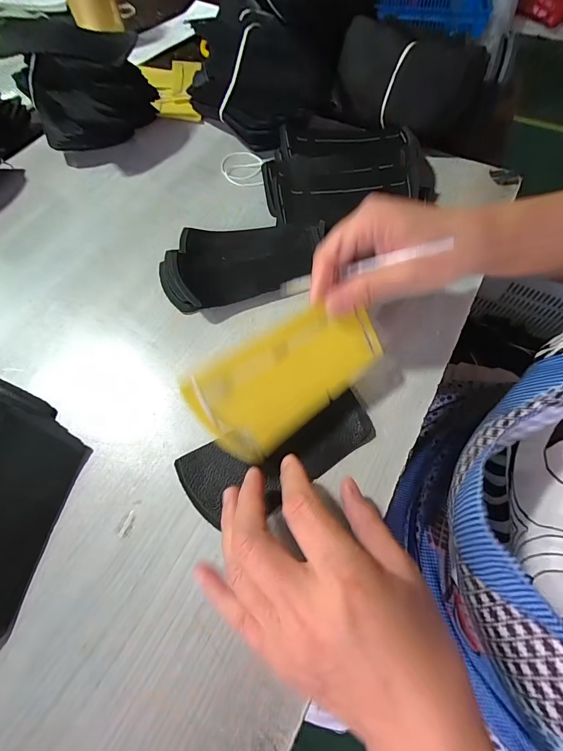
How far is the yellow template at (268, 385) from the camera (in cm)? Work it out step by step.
Opposite edges: (205, 430), (372, 324)
Actual size ~ 14.1 cm
Apparent size = sqrt((372 - 205)**2 + (430 - 324)**2) = 198 px
Focal length ~ 340 px
Depth = focal length * actual size / apparent size = 340 * 14.1 / 198 = 24.2 cm
